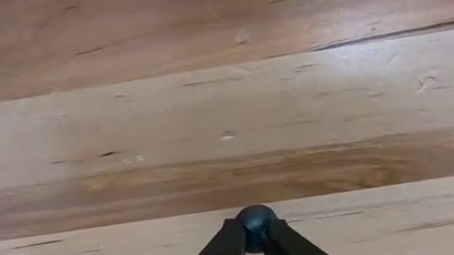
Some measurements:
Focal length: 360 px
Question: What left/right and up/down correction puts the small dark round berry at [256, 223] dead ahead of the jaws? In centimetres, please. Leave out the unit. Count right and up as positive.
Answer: [-0.1, +0.3]

